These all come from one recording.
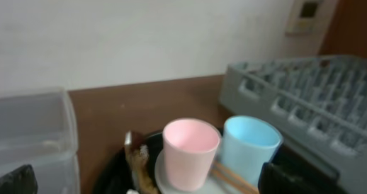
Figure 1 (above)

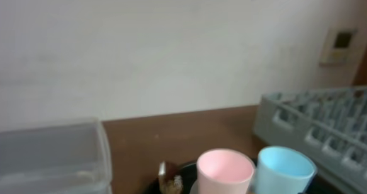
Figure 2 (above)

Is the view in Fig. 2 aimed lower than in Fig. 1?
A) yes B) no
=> B)
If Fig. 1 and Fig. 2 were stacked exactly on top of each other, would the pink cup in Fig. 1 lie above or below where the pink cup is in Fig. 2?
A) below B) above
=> B)
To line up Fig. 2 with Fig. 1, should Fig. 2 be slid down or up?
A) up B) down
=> A)
